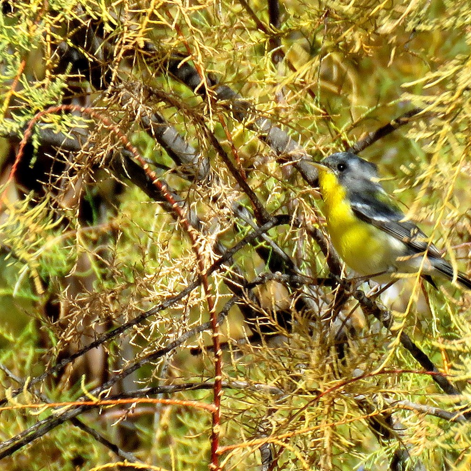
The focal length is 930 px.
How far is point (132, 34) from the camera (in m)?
0.327
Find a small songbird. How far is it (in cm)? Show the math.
Location: (375, 224)
Opposite edges: (312, 162), (468, 288)
Apparent size = sqrt((468 - 312)**2 + (288 - 162)**2) = 201 px
Physical size ~ 10.3 cm
Distance from the camera = focal length * physical size / apparent size = 930 * 10.3 / 201 = 47.7 cm
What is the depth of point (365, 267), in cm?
45.2
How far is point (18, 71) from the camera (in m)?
0.315
